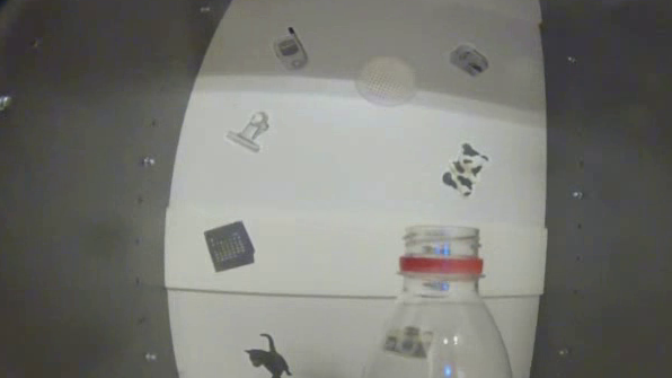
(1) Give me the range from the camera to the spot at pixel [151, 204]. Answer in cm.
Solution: 28.1 centimeters
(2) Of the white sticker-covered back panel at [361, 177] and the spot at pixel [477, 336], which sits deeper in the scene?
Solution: The white sticker-covered back panel at [361, 177]
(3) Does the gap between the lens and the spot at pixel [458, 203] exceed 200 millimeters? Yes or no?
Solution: Yes
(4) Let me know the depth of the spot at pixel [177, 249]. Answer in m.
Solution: 0.309 meters
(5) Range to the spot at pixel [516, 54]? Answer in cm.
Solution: 37.1 centimeters
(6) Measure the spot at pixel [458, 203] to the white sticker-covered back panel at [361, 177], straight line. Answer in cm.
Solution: 9.6 centimeters
